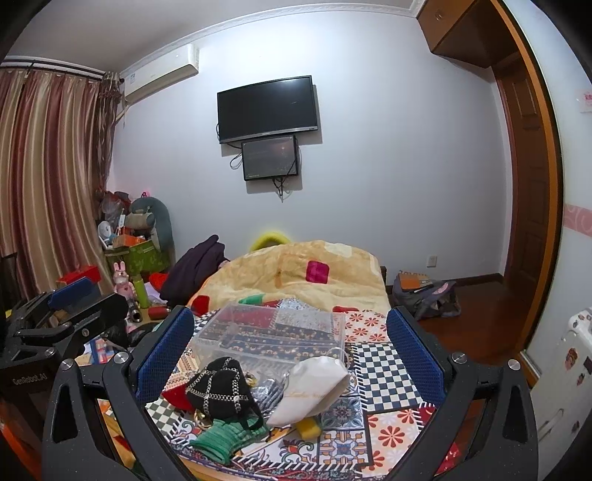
Of the surface at <354, 419> and the surface at <135, 240>, which sits deeper in the scene?
Answer:
the surface at <135, 240>
What distance is the surface at <343, 342> from the camera at? (in mm)
Answer:
about 345 mm
Figure out whether the surface at <322, 367> or the surface at <107, 132> is nearer the camera.
Answer:
the surface at <322, 367>
From where this photo was taken, how far away is the surface at <195, 431>? (in mm)
Answer:
about 230 mm
I need to know if the surface at <388, 238> is closer than 4000 mm to the camera.
Answer:
yes
